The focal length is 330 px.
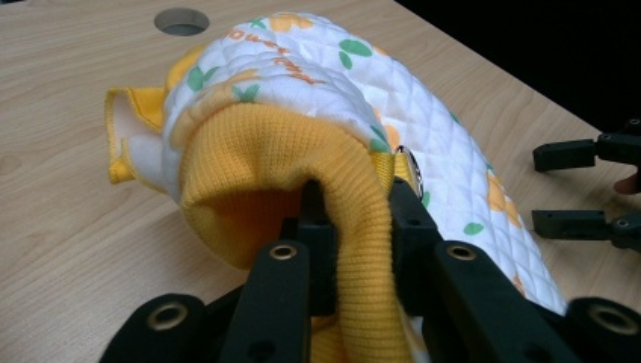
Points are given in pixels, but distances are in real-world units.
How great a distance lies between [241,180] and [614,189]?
318 mm

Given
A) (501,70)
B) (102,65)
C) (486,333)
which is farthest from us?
(501,70)

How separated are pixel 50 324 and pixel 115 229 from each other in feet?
0.17

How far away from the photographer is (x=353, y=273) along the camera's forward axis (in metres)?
0.07

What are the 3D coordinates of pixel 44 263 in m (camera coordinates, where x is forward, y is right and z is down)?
(0.170, -0.144, 0.043)

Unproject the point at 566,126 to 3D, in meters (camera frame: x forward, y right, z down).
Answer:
(0.325, 0.245, -0.056)

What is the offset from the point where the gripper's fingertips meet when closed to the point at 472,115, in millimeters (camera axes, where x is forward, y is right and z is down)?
(192, 132, -69)

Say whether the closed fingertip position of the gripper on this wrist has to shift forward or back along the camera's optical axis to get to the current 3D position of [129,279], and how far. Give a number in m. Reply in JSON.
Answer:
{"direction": "forward", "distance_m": 0.059}

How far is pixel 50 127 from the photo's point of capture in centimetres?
21.8

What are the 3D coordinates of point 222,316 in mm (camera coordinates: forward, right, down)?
(66, -20, 27)

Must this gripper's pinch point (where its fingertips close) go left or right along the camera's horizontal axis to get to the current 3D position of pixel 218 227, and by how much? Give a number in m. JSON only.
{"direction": "left", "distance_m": 0.038}

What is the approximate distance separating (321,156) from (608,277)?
262 mm

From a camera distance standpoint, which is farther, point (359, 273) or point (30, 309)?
point (30, 309)

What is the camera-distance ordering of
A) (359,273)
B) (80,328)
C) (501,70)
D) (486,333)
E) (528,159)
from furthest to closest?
(501,70) → (528,159) → (80,328) → (359,273) → (486,333)

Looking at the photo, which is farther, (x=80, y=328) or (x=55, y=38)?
(x=55, y=38)

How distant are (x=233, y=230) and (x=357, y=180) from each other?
1.62 inches

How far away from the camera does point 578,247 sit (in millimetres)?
238

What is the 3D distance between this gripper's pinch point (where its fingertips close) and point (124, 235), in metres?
0.14

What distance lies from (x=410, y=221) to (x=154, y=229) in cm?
16.5

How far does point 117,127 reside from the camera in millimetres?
129

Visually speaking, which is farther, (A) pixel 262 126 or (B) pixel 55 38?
(B) pixel 55 38

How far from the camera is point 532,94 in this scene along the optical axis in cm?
34.7

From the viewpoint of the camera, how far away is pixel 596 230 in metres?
0.21

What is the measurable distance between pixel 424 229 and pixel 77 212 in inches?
7.89

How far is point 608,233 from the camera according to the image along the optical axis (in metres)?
0.20

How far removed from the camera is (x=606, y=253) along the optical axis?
0.24 m

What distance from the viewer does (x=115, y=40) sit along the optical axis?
280 millimetres
